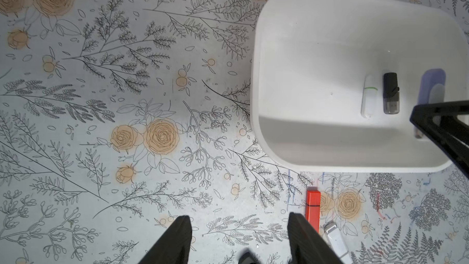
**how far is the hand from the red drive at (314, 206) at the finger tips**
Approx. 6.9 in

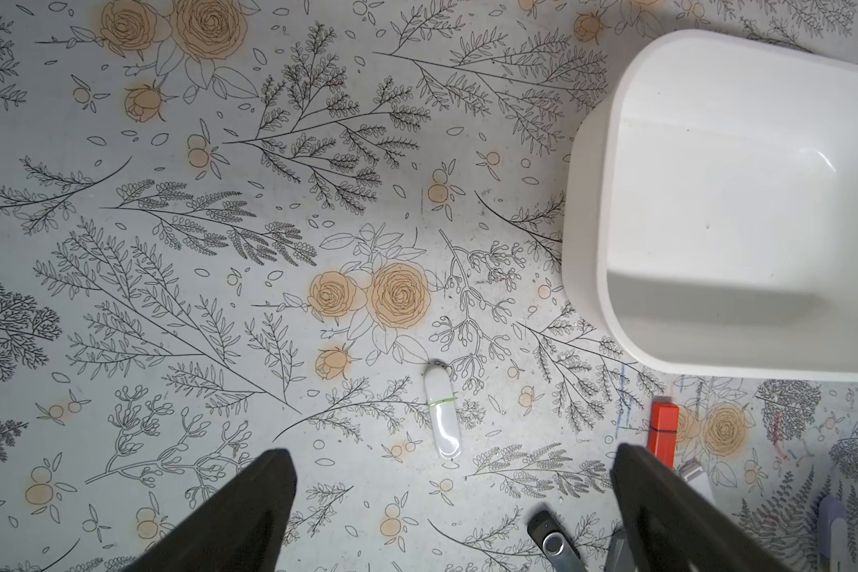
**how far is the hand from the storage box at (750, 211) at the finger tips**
Approx. 11.3 in

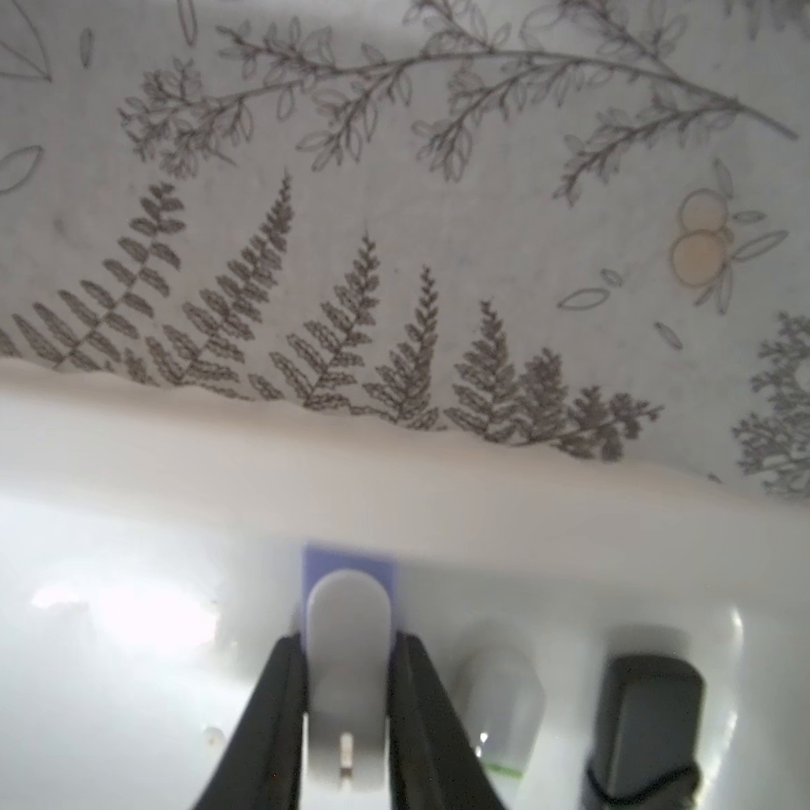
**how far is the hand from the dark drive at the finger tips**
Approx. 2.4 in

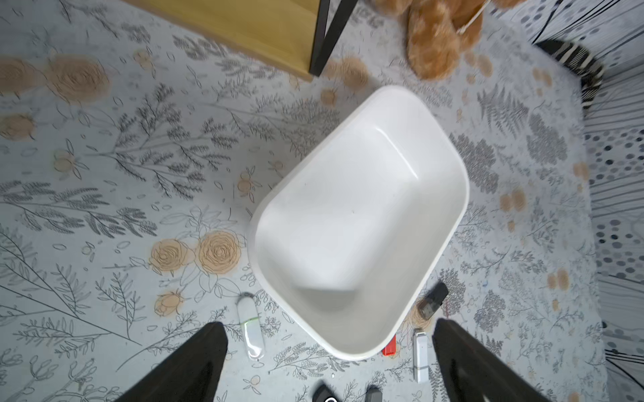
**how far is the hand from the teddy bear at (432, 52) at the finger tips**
Approx. 14.0 in

